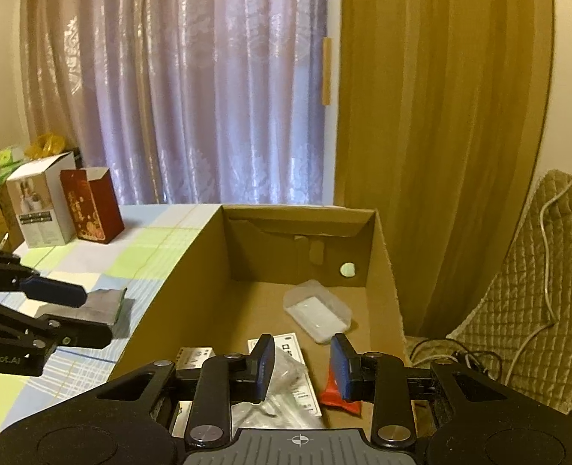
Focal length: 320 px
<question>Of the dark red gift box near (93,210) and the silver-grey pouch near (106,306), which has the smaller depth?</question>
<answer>silver-grey pouch</answer>
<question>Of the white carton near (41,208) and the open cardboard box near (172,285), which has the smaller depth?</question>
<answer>open cardboard box</answer>
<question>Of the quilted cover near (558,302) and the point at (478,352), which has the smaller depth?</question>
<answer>quilted cover near (558,302)</answer>
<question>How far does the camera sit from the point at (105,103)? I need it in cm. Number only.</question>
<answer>130.3</answer>
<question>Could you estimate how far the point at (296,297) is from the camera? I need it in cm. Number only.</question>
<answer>42.1</answer>
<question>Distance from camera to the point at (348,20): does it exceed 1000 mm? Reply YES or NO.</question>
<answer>NO.</answer>
